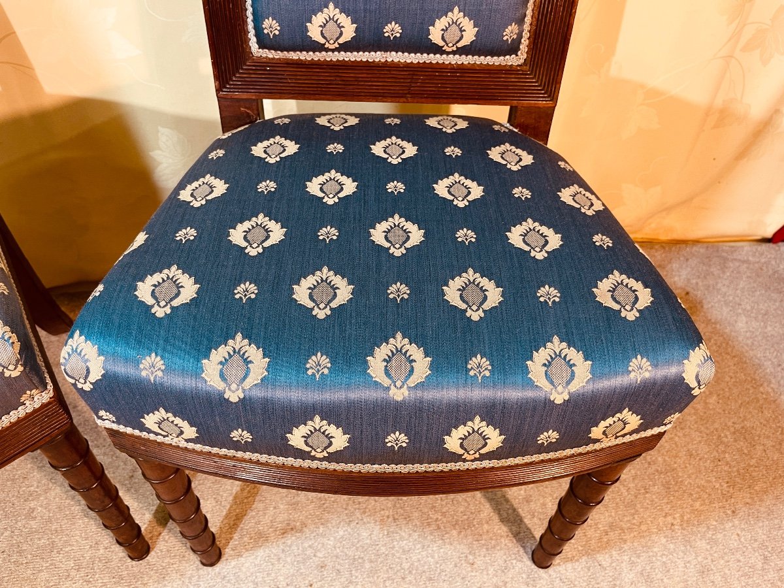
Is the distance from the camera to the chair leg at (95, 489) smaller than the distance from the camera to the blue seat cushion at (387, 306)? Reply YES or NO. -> NO
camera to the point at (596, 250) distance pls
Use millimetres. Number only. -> 668
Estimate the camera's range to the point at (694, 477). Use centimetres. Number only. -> 98.8
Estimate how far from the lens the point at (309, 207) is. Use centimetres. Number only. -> 69.1
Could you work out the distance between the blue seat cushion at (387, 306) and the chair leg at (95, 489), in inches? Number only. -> 14.3
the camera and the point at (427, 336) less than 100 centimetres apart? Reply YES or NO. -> YES
